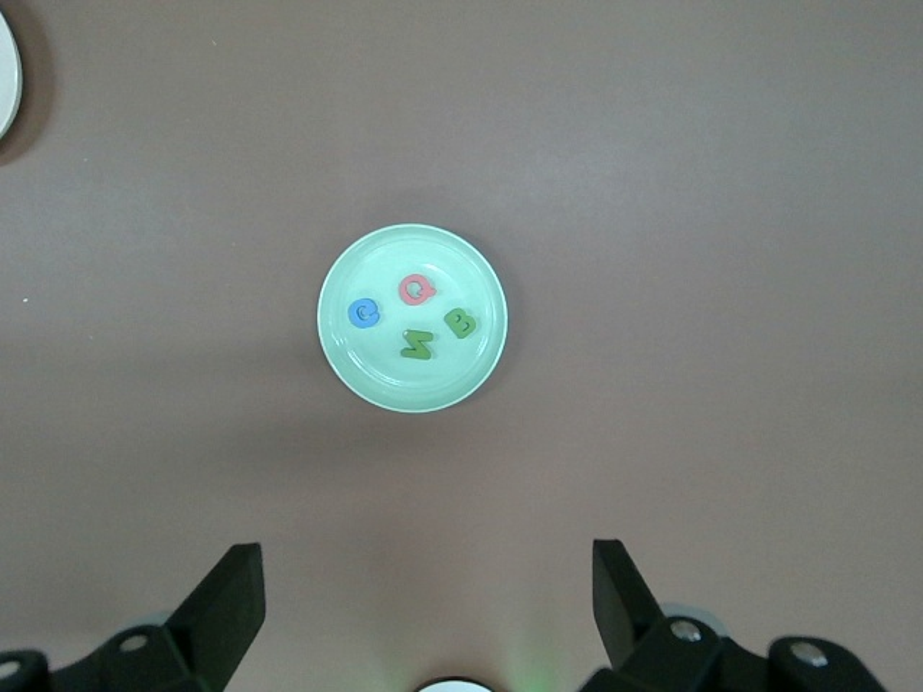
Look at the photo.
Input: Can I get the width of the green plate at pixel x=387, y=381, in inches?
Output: 7.8
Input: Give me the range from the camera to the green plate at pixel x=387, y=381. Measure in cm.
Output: 61.0
